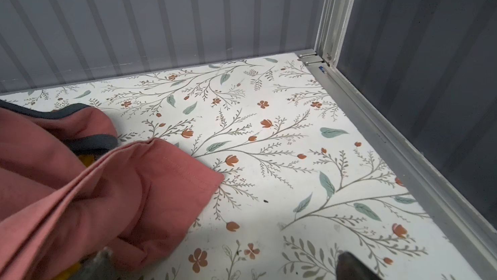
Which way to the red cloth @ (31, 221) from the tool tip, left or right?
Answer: left
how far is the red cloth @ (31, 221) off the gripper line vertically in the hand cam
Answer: 0.4 in up
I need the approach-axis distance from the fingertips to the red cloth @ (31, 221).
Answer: about 0.5 in
